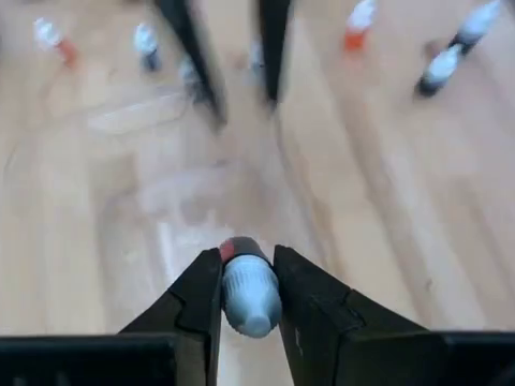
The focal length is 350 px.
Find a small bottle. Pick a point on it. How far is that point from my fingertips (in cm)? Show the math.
Where the fingertips would meet: pixel (243, 257), depth ≈ 11.0 cm
Small bottle: pixel (440, 70), depth ≈ 27.7 cm
Ahead = object depth - fingertip depth = 27.7 - 11.0 = 16.7 cm
Right of the fingertips ≈ 17.4 cm
Down from the fingertips ≈ -12.1 cm
Distance = √(ahead² + right² + down²) = √(16.7² + 17.4² + (-12.1)²) = 27.0 cm
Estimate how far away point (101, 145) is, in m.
0.33
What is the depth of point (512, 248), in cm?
25.8
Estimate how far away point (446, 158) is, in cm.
28.2
